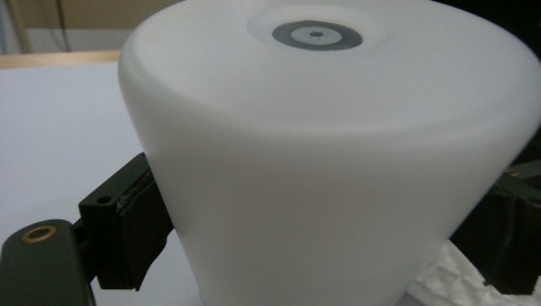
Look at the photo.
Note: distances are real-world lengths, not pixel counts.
The spot at pixel (124,142) lies at a distance from the spot at pixel (166,230) of about 18.2 cm.
In this image, the depth of the spot at pixel (124,142) is roughly 23.7 cm.
As the crow flies, the spot at pixel (36,163) to the spot at pixel (481,126) is 25.7 cm.
From where the picture was taken, the spot at pixel (103,131) is about 24.2 cm away.
The camera's distance to the spot at pixel (36,163) comes out to 20.0 cm.
Looking through the camera, the spot at pixel (481,126) is about 4.8 cm away.
